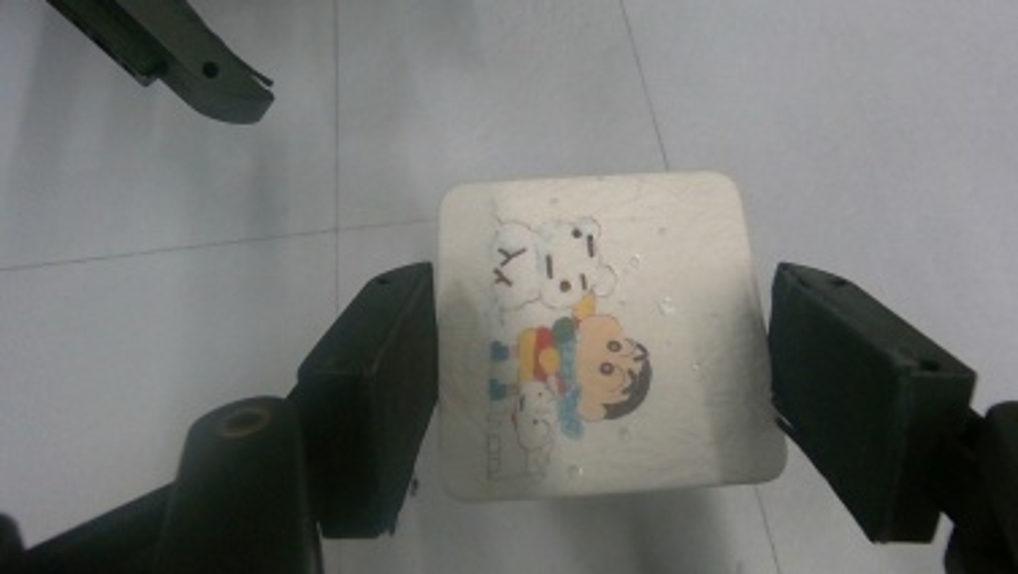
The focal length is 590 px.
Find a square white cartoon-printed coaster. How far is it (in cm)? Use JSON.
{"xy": [605, 374], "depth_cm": 8.6}
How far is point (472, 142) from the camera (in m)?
0.170
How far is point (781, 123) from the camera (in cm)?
17.4
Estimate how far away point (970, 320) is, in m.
0.149
